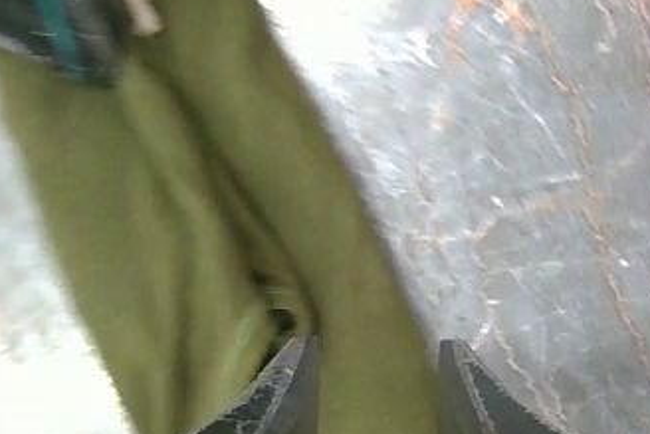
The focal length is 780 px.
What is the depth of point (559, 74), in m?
0.223
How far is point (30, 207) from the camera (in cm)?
23.4
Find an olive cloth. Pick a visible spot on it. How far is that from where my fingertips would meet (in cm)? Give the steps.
Where the fingertips would meet: at (378, 364), depth ≈ 14.9 cm
Olive cloth: at (209, 228), depth ≈ 20.8 cm
Forward = object depth - fingertip depth = 20.8 - 14.9 = 5.9 cm
Right of the fingertips ≈ -4.6 cm
Down from the fingertips ≈ -2.8 cm
Distance = √(forward² + right² + down²) = √(5.9² + (-4.6)² + (-2.8)²) = 8.0 cm
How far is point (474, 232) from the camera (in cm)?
22.9
